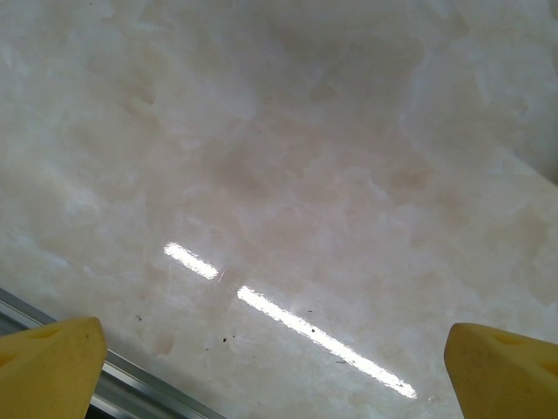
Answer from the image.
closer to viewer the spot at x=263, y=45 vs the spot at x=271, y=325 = spot at x=263, y=45
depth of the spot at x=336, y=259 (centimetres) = 20.5
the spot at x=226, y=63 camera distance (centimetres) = 18.6
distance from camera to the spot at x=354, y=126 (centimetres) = 19.0
